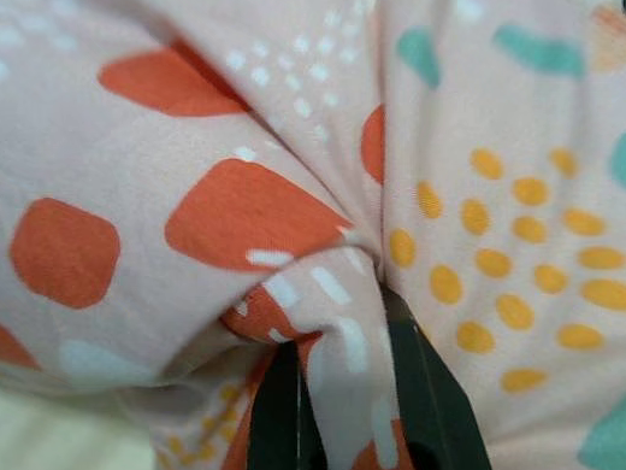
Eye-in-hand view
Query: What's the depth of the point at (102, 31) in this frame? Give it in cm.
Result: Approximately 9.8 cm.
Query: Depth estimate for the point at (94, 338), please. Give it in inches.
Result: Approximately 3.0 in.
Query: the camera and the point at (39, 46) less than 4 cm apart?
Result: No.
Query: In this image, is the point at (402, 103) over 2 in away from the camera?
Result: Yes.
